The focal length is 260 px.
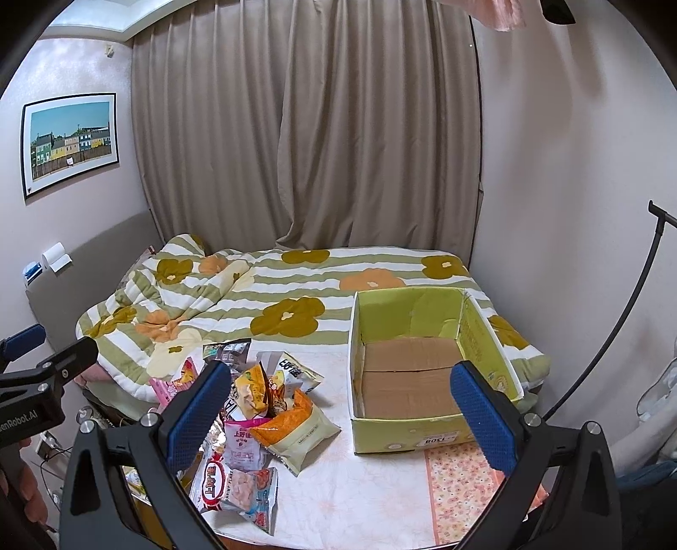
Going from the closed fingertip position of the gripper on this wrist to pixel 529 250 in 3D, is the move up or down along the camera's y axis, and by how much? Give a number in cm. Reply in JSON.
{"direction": "up", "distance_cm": 19.5}

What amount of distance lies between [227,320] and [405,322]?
710 millimetres

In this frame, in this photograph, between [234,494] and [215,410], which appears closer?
[215,410]

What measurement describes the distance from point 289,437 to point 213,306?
881 mm

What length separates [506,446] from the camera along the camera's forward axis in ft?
0.200

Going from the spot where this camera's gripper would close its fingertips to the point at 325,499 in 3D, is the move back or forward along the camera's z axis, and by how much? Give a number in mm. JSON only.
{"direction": "forward", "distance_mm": 156}

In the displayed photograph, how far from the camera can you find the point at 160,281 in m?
1.065

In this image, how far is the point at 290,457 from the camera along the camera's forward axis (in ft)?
1.050

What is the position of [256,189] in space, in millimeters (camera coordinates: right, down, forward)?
(-504, -591, 1428)

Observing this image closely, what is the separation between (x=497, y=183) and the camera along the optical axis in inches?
42.36

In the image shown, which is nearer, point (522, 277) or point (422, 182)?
point (522, 277)

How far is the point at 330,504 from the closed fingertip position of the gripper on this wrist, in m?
0.313

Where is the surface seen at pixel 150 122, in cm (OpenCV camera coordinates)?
(-123.0, -107.9, 107.7)

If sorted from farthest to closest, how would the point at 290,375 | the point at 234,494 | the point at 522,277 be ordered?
the point at 522,277 → the point at 290,375 → the point at 234,494

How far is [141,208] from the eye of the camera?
1.317 metres

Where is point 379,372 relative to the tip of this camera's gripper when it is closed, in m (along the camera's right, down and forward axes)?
(0.078, 0.131, 0.367)

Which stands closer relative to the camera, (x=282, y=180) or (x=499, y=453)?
(x=499, y=453)

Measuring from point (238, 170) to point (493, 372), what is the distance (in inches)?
61.88

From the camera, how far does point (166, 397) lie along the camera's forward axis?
0.374 metres

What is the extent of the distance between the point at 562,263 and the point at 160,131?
7.173 ft

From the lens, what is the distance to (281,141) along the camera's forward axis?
1177 mm

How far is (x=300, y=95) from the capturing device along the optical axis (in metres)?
1.081

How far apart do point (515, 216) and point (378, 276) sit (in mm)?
722

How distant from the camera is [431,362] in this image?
0.497m

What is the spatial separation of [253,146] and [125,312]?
43.60 inches

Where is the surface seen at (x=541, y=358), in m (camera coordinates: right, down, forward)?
(0.582, 0.203, 0.561)

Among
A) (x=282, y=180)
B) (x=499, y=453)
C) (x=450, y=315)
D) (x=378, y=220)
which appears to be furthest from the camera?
(x=378, y=220)
